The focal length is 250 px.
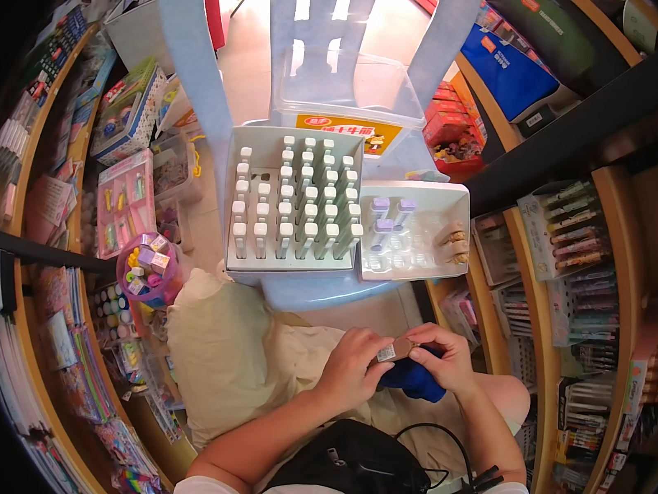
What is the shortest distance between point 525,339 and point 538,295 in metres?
0.24

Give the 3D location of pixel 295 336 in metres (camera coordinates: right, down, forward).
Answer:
(-0.096, 0.248, 0.668)

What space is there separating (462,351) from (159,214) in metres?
0.86

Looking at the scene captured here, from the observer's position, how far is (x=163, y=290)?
0.48 meters

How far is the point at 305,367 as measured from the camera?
435mm

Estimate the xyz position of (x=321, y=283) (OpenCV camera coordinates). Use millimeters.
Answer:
(-11, 51, 347)

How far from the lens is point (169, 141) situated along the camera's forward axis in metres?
0.71

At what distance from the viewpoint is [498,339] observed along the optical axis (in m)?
0.51

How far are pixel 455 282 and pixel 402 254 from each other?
43.7cm

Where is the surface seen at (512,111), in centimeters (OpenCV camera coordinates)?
(30.4, -23.3, 29.8)

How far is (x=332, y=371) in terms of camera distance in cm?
27.9

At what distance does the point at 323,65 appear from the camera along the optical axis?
0.36m

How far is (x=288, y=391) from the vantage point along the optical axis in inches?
13.70

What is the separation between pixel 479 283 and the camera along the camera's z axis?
52.2cm

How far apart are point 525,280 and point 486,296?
0.17 meters

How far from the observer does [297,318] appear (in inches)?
28.61
